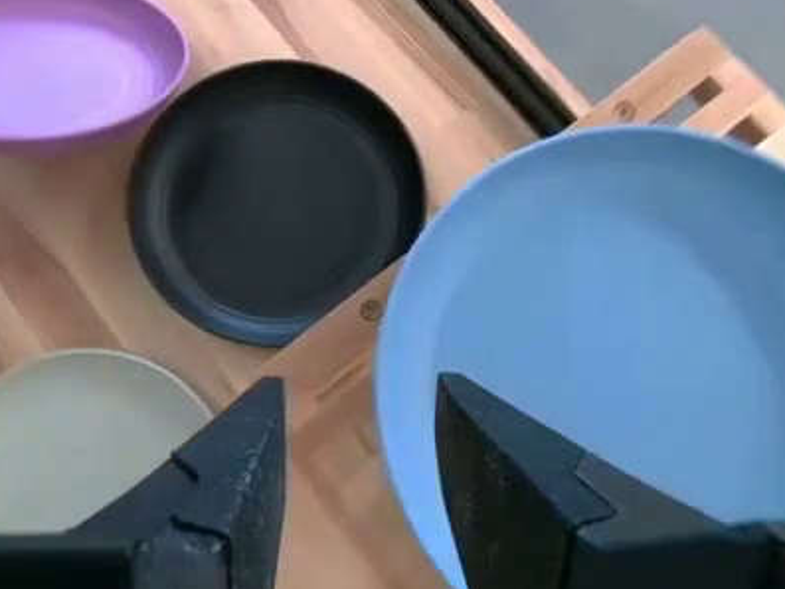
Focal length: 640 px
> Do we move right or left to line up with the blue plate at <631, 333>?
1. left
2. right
2. right
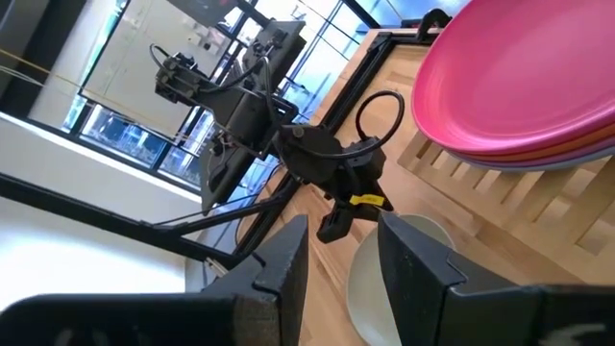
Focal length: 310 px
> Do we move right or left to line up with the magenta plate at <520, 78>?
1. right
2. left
1. right
